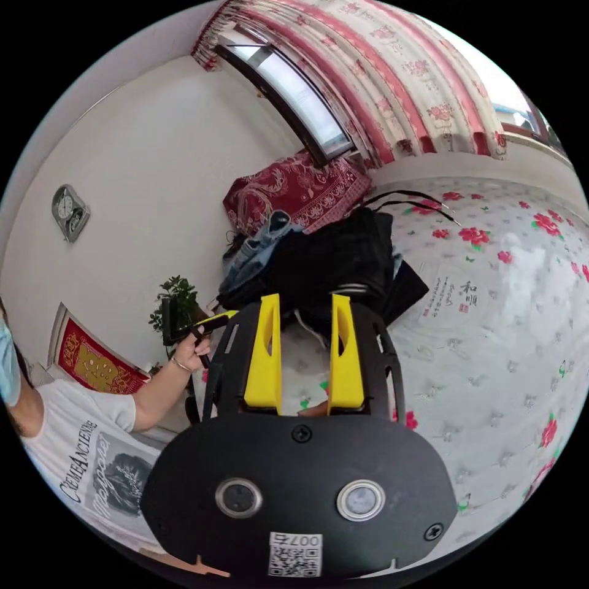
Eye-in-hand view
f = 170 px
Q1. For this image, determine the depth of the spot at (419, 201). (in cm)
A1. 73.9 centimetres from the camera.

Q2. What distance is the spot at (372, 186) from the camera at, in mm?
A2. Roughly 1122 millimetres from the viewpoint.

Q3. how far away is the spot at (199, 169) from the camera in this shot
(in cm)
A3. Close to 91.5 centimetres.

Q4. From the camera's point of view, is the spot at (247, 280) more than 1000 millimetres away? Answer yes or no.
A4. No.

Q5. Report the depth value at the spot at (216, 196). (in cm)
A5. It's roughly 104.3 centimetres from the lens.

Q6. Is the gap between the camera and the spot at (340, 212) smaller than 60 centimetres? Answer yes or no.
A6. No.

